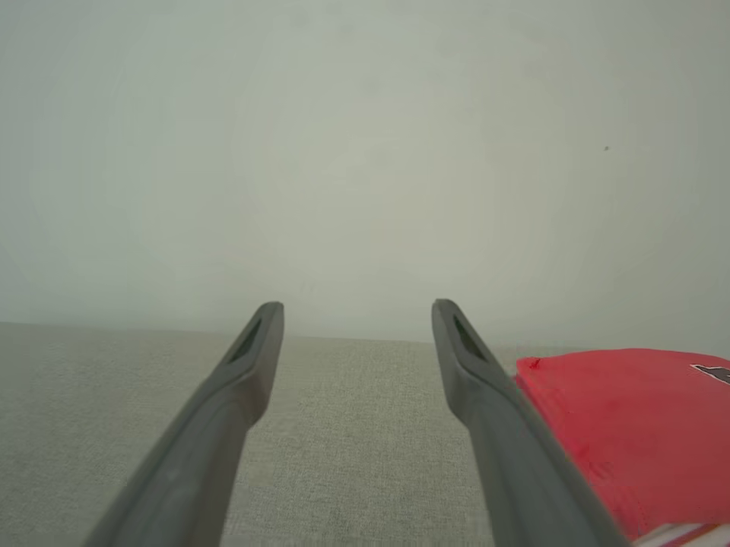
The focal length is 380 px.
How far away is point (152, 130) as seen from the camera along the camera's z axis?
51.9 centimetres

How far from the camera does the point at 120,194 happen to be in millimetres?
553

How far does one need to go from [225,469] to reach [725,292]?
691 mm

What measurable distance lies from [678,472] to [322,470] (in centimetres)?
20.4

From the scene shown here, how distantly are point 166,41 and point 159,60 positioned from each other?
0.081ft

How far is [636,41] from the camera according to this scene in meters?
0.427

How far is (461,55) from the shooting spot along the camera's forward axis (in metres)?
0.452

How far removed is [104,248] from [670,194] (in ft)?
2.672

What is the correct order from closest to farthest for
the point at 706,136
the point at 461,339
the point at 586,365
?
1. the point at 461,339
2. the point at 586,365
3. the point at 706,136

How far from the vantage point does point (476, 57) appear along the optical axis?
451 mm

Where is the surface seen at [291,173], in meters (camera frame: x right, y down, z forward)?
(-0.100, -0.136, 0.518)

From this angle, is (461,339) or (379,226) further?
(379,226)

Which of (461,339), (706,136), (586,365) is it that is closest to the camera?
(461,339)

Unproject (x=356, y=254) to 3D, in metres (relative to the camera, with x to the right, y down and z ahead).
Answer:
(-0.014, -0.028, 0.545)

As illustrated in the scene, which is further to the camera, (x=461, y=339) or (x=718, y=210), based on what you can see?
(x=718, y=210)

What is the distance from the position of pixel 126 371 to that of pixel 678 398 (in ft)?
1.504

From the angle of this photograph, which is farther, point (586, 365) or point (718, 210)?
point (718, 210)

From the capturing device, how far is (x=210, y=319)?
60.7 centimetres

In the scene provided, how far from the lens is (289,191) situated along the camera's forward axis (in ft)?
1.727

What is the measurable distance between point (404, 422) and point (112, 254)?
0.544m

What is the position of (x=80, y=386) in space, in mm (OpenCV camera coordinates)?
(-262, 104, 331)

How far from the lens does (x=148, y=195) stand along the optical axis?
0.550m

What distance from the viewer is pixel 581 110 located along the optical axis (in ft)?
1.497
